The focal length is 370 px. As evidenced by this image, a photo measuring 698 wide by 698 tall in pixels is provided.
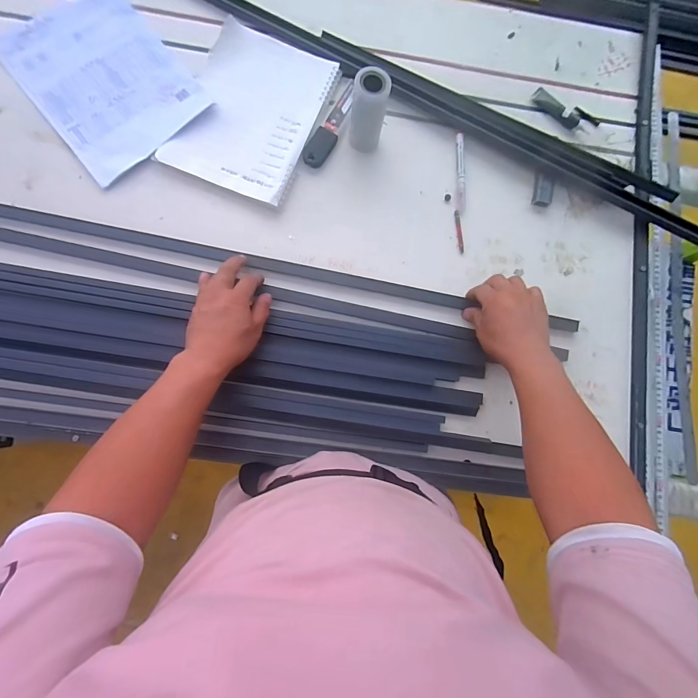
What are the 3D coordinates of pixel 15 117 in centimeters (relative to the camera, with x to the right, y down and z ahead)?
(-49.4, -34.4, 54.3)

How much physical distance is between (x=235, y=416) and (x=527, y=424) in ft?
1.194

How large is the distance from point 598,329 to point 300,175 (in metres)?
0.515

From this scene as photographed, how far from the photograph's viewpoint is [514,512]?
50.8cm

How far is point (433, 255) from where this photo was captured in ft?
1.846

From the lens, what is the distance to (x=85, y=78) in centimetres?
55.7

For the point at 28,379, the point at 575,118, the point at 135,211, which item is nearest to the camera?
the point at 135,211

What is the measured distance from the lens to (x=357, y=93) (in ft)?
1.572

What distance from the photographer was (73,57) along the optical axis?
1.844ft

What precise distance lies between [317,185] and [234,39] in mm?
253

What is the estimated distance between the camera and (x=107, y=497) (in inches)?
12.82

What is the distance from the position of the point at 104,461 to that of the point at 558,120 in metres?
0.784

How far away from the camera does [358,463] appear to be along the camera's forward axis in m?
0.413

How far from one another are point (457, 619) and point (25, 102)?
83.5 centimetres

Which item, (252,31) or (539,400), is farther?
(252,31)

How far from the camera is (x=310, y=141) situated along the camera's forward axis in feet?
1.823

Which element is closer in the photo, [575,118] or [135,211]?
[135,211]

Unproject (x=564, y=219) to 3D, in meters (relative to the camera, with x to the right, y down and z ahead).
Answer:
(0.345, -0.208, 0.587)

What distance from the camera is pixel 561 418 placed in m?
0.396

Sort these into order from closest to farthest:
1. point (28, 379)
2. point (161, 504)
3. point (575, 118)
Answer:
point (161, 504) < point (575, 118) < point (28, 379)

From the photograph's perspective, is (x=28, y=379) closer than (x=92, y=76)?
No

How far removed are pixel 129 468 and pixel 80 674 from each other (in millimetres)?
172

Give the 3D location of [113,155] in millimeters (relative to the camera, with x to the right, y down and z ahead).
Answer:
(-351, -288, 545)
